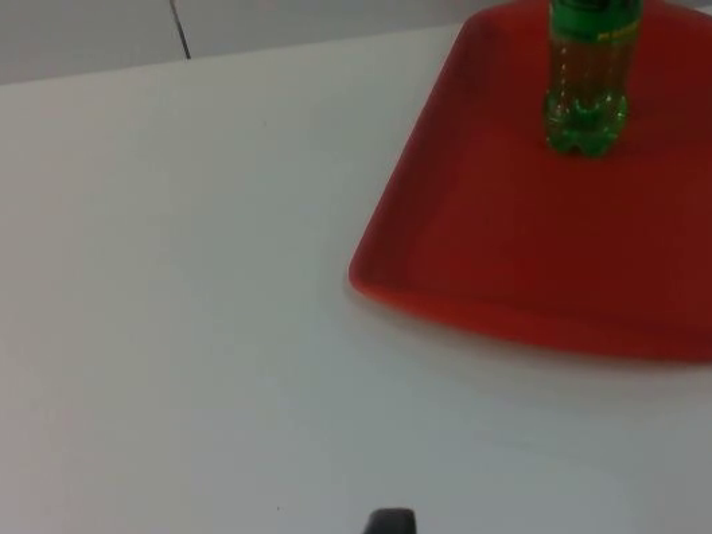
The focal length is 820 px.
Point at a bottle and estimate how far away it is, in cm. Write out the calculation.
Position in the image: (594, 32)
Opposite edges: (551, 74), (626, 78)
Size in the image = √((626 − 551)² + (78 − 74)²) = 75 px
True size ≈ 5.1 cm
Depth = focal length × true size / size in the image = 820 × 5.1 / 75 = 55.8 cm
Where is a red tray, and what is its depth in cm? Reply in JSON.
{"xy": [630, 252], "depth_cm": 54.5}
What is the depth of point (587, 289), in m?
0.525
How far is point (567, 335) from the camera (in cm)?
47.7
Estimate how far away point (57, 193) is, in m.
0.608
